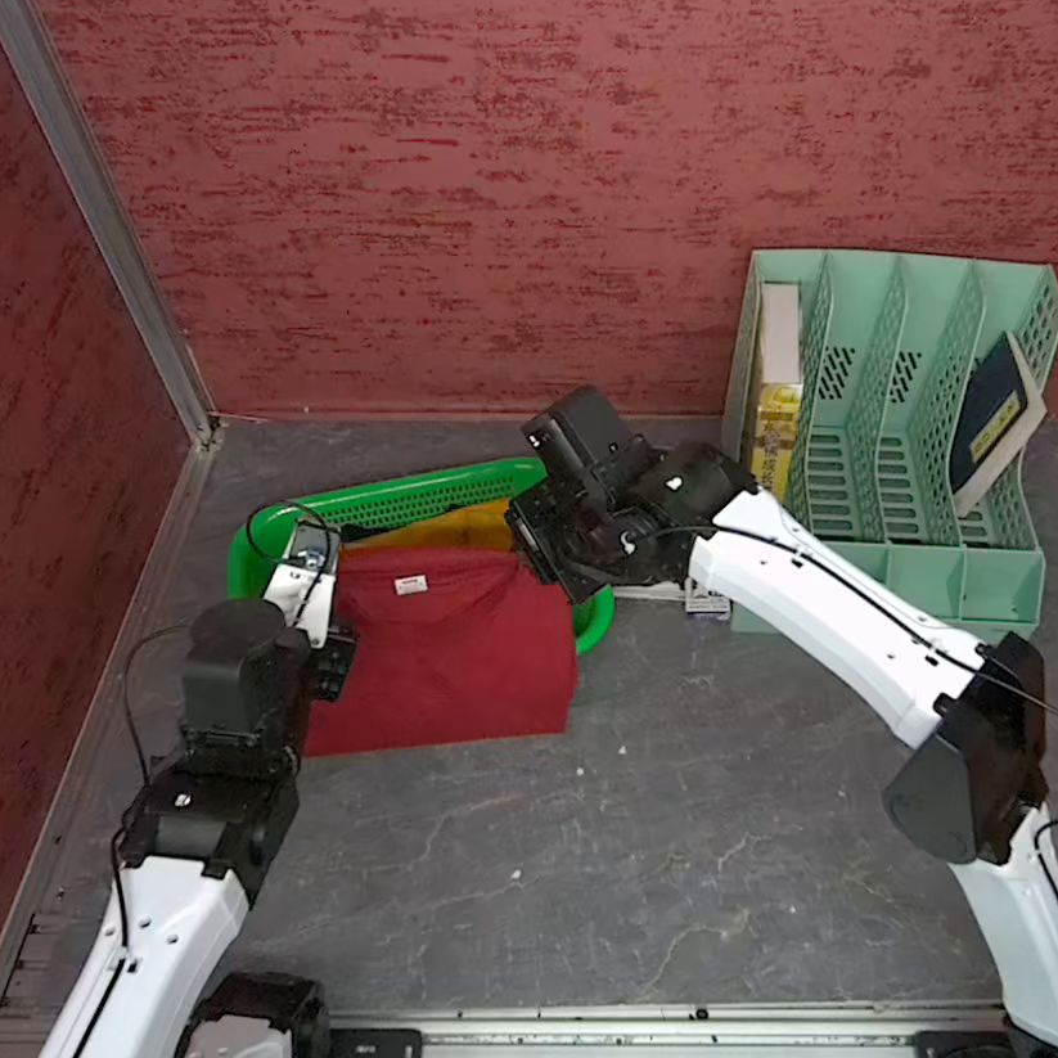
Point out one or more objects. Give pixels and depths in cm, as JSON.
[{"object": "dark blue book in organizer", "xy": [1004, 405], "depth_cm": 104.0}]
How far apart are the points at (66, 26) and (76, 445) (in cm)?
40.7
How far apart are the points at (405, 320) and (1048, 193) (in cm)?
75.0
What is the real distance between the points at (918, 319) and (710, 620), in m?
0.418
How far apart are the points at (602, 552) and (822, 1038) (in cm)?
46.5
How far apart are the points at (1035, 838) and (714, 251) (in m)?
0.707
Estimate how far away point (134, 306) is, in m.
1.094
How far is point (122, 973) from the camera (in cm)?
47.5
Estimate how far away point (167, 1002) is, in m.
0.476
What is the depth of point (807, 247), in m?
1.051
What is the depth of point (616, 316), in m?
1.142
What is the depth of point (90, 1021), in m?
0.458
